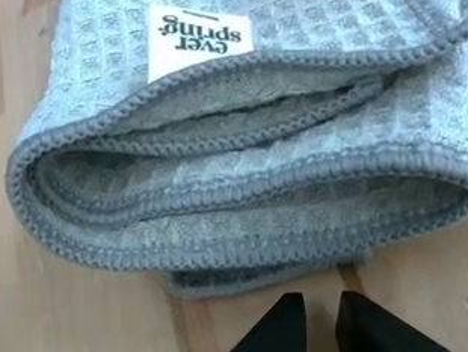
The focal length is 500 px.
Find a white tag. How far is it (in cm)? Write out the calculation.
Pixel: (193, 37)
Edge pixels: (148, 43), (252, 43)
Size in the image = 252 - 148 = 104 px
True size: about 2.1 cm
Distance from the camera = focal length * true size / size in the image = 500 * 2.1 / 104 = 10.1 cm
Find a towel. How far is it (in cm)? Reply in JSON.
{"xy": [228, 176], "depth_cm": 9.5}
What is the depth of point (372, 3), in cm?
10.7
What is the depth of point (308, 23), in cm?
10.5
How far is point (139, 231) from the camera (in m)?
0.100
